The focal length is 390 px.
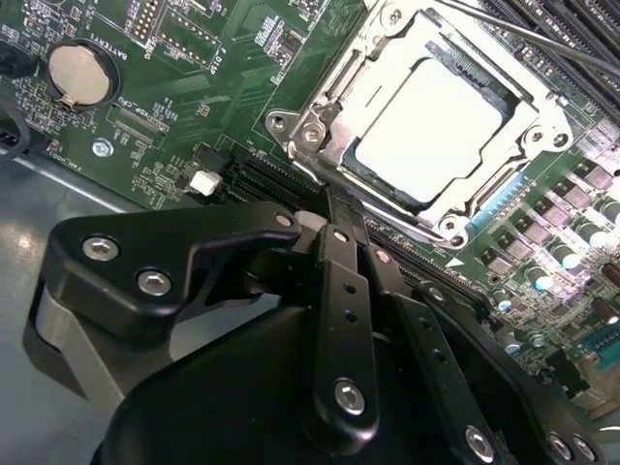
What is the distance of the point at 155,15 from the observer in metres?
0.128

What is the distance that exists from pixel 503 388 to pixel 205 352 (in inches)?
2.87

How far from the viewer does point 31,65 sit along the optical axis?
0.437 ft

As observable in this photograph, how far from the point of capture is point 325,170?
0.504ft

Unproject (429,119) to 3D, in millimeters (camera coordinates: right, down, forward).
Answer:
(43, -39, 137)

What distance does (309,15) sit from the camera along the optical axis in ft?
0.419

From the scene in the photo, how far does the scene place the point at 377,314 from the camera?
0.107 meters

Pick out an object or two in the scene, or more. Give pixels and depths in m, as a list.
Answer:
- cpu (431, 125): 0.138 m
- motherboard socket (329, 117): 0.140 m
- coin battery (80, 74): 0.131 m

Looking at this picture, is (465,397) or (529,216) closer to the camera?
(465,397)

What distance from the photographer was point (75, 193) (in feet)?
0.500

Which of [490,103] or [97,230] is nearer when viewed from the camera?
[97,230]

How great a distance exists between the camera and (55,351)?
77mm

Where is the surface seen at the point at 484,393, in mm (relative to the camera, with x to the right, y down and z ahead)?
(45, 42, 97)

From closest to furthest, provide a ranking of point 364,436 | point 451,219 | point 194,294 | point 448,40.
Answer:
point 364,436, point 194,294, point 448,40, point 451,219

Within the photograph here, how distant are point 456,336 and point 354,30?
0.104 metres

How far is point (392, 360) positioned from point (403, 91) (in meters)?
0.091

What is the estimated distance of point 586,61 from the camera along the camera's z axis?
0.133 m

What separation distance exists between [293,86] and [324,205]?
45 mm
